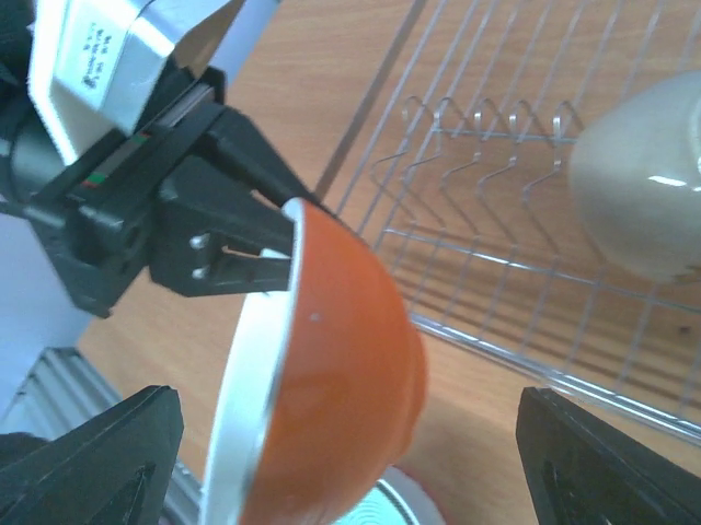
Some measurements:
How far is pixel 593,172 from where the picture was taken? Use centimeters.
Roughly 23 cm.
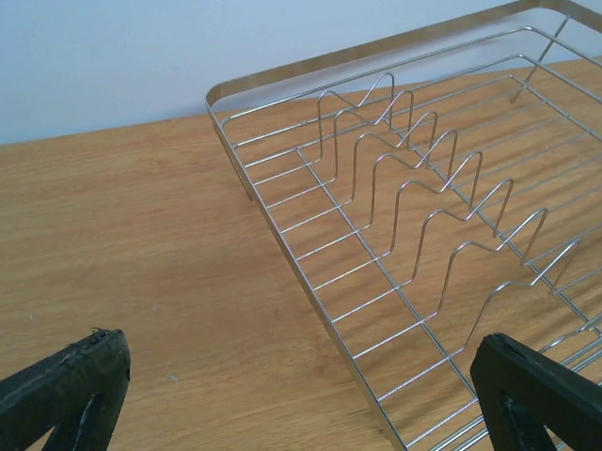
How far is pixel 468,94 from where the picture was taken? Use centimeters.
Roughly 47 cm.
